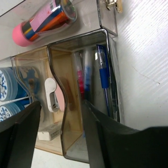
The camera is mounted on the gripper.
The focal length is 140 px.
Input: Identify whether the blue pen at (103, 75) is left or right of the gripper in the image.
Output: Right.
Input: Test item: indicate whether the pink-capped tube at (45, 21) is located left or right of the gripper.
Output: Left.
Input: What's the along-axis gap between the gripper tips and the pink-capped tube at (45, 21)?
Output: 12.7 centimetres.
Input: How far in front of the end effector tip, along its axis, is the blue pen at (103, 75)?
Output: 5.8 centimetres.
